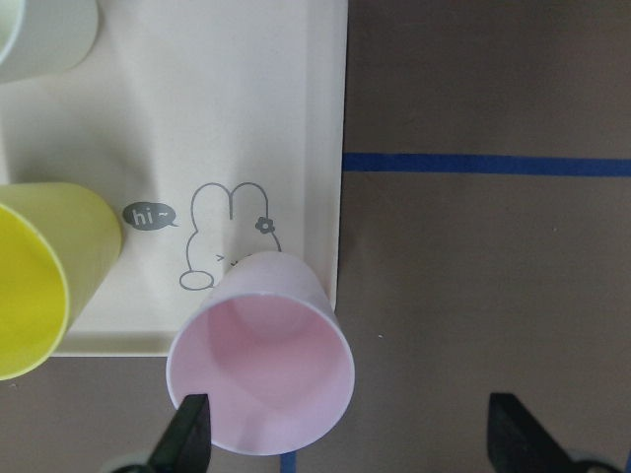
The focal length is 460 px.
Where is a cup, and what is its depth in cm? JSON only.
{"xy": [263, 347], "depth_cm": 27.0}
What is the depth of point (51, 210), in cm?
18.5
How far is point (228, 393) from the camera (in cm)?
22.1
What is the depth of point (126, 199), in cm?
24.7
